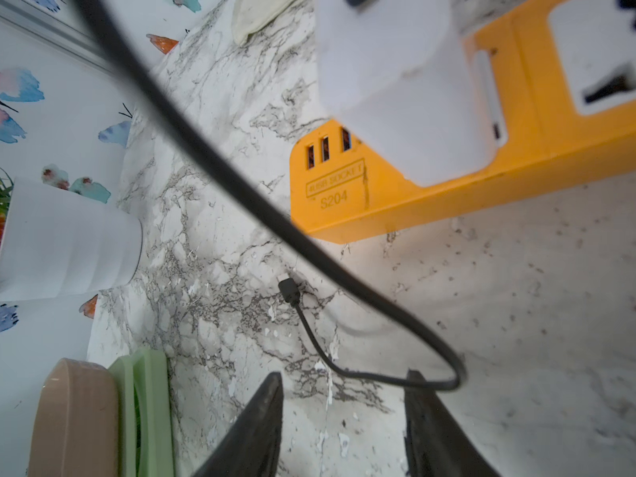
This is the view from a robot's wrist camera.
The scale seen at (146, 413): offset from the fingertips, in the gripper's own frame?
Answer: Left by 6.3 inches, down by 5.3 inches, forward by 2.9 inches
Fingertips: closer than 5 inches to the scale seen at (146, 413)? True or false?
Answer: False
